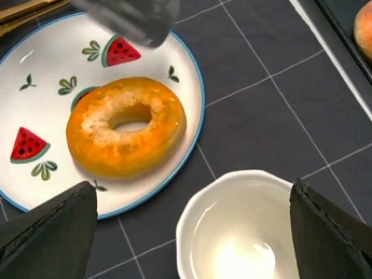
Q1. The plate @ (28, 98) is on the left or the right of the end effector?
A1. Left, judging by the image.

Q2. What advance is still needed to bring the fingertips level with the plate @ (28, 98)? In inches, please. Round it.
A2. That'd be 8 in.

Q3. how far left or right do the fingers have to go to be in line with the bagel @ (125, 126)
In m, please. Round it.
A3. 0.07 m left or so.

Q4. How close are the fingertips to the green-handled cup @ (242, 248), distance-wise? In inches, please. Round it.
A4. That's about 7 in.

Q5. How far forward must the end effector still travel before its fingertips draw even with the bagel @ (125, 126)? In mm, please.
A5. The bagel @ (125, 126): 154 mm.

